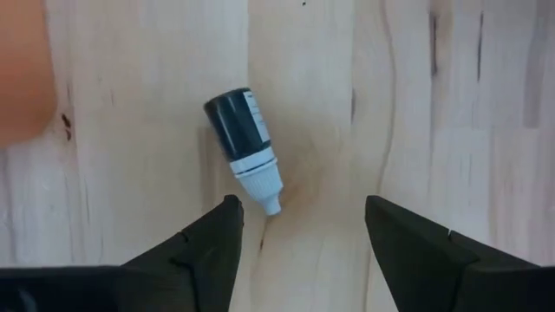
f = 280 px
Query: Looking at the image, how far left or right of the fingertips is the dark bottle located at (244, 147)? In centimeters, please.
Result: Left: 2.3 cm
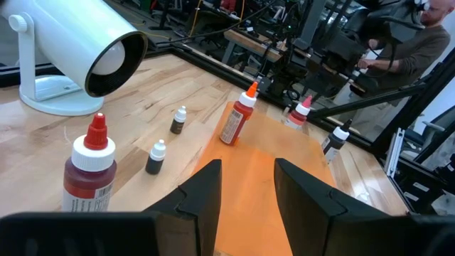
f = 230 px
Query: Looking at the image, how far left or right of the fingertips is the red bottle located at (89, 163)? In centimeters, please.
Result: Left: 10.7 cm
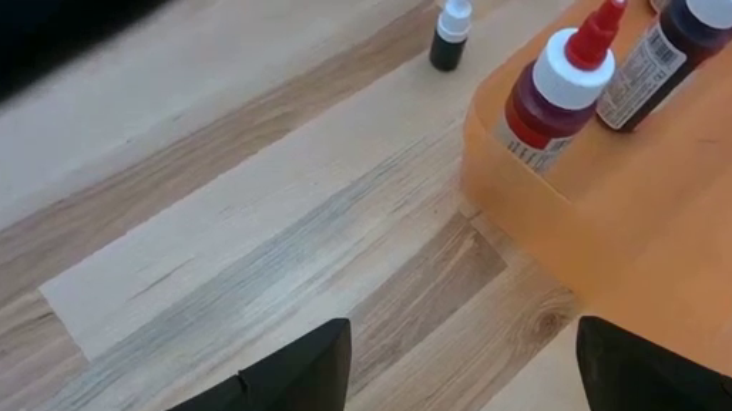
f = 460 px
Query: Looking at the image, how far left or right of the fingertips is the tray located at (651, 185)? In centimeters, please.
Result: Right: 12.6 cm
